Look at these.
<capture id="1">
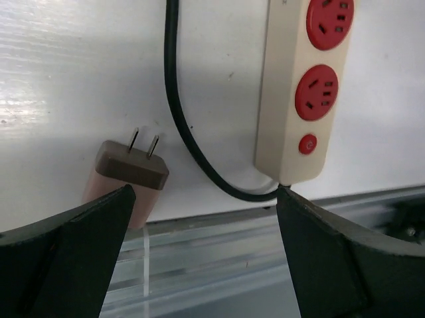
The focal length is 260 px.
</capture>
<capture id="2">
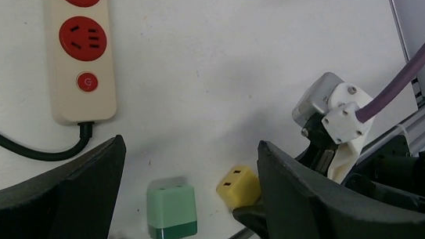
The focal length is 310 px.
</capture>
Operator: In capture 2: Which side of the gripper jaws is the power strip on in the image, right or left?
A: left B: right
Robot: A
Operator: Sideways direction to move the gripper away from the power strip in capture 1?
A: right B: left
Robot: B
